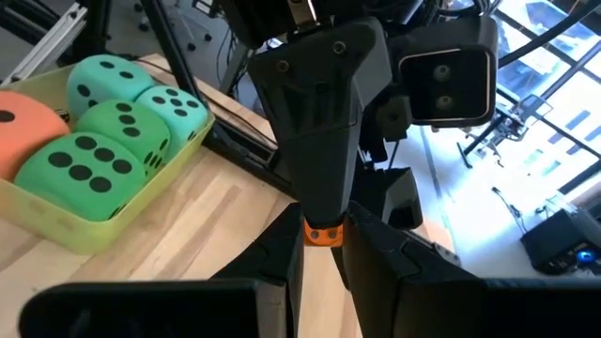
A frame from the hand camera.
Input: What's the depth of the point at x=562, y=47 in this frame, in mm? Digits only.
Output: 3733
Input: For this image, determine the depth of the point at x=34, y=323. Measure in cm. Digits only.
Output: 3.4
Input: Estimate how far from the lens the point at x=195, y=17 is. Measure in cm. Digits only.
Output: 309.8
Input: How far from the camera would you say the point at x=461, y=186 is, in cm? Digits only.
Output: 337.9
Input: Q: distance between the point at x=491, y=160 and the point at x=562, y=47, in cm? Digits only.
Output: 157.5
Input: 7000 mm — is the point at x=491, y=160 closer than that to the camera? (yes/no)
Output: Yes.
